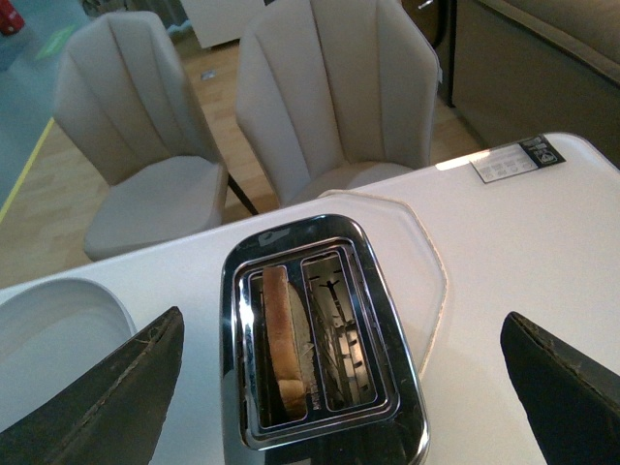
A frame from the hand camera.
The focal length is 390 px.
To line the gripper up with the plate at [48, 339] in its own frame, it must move 16.1 cm down.
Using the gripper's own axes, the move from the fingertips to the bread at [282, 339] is 3.0 cm left, 14.9 cm down and 14.3 cm forward.
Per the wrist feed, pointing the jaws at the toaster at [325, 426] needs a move down.
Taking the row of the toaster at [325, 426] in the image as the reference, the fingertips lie above it.
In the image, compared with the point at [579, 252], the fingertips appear lower.
